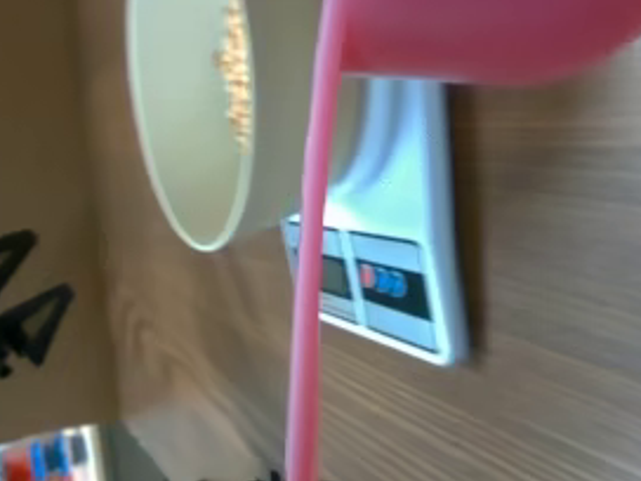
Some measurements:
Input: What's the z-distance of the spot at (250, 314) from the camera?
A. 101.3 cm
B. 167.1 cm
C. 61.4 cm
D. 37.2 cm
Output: C
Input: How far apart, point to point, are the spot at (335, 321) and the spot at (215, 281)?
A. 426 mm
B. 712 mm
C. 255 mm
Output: C
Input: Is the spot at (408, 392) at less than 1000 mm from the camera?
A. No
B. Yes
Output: B
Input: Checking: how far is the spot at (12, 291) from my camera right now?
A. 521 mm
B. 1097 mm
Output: B
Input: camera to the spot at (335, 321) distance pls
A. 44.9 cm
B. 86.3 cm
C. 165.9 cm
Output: A
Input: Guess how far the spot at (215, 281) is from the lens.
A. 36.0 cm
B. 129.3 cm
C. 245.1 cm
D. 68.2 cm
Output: D
